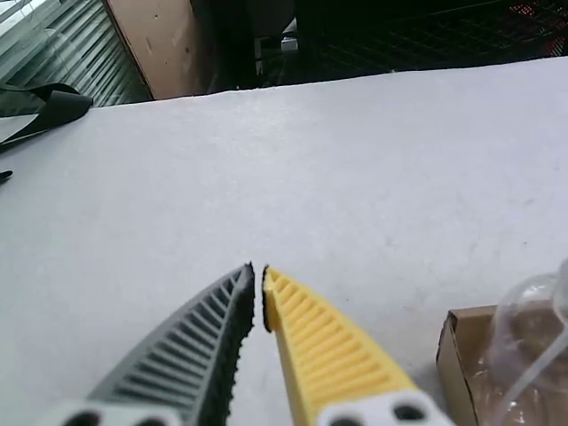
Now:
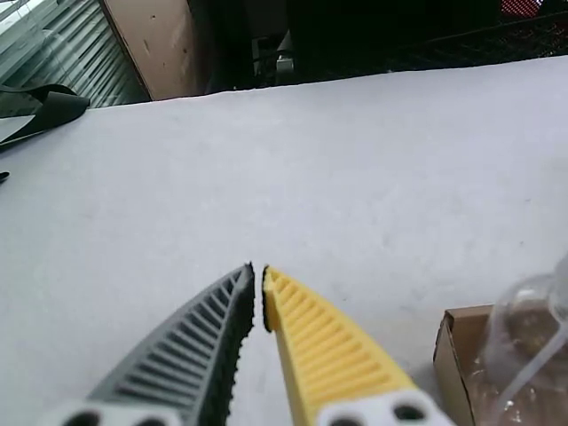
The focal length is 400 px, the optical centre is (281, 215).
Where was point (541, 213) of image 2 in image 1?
[546, 214]
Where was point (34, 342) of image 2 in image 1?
[35, 341]
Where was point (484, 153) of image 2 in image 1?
[488, 154]
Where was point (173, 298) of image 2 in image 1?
[174, 298]
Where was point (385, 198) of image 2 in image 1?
[388, 198]
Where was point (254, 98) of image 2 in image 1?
[257, 97]
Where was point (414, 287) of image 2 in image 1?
[417, 288]
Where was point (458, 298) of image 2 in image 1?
[462, 299]
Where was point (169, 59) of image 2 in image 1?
[171, 58]
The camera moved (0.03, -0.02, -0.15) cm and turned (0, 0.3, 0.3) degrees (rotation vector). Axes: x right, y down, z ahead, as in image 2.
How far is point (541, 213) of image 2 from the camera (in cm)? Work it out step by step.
In image 1: (546, 214)
Lens distortion: small
With the camera's turn undone = (546, 214) rotated by (0, -0.3, -0.3) degrees = (543, 213)
Shift in x = 543 - 541 = 2 px, too small to triangulate
Depth ≈ 25.7 cm
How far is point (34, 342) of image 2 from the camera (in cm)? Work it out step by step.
In image 1: (35, 341)
Lens distortion: small
With the camera's turn undone = (35, 341) rotated by (0, -0.3, -0.3) degrees = (33, 343)
Shift in x = 33 - 34 = -1 px, too small to triangulate
Depth ≈ 27.3 cm
